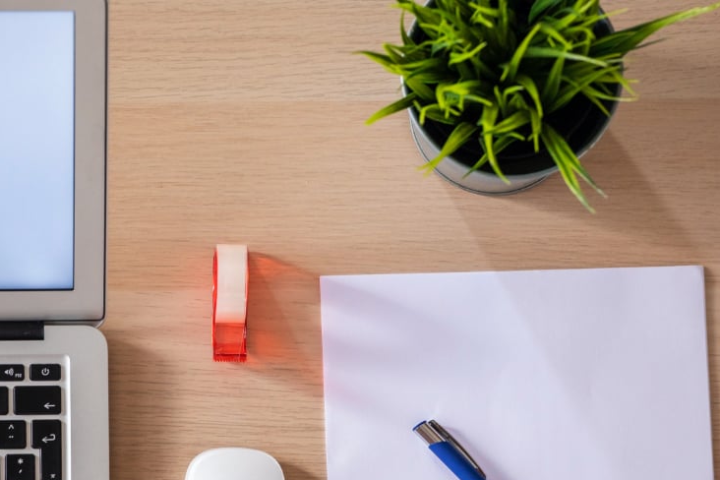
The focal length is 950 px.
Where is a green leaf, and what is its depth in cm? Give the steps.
Pixel: (569, 165)
Edge pixels: (545, 125), (594, 212)
Span in the image = √((594 − 545)² + (212 − 125)²) = 100 px
Actual span ≈ 4.5 cm
Distance from the camera = focal length × actual span ÷ span in the image = 950 × 4.5 ÷ 100 = 42.8 cm
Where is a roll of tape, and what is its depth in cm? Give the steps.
Pixel: (230, 304)
Edge pixels: (229, 361), (230, 246)
Span in the image = √((230 − 229)² + (361 − 246)²) = 115 px
Actual span ≈ 6.1 cm
Distance from the camera = focal length × actual span ÷ span in the image = 950 × 6.1 ÷ 115 = 50.4 cm
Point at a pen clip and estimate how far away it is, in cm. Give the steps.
Pixel: (445, 437)
Edge pixels: (418, 423), (487, 473)
Span in the image = √((487 − 418)² + (473 − 423)²) = 85 px
Actual span ≈ 4.6 cm
Distance from the camera = focal length × actual span ÷ span in the image = 950 × 4.6 ÷ 85 = 51.4 cm
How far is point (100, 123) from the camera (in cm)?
51.9
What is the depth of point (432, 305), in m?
0.528
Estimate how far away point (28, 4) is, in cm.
51.8
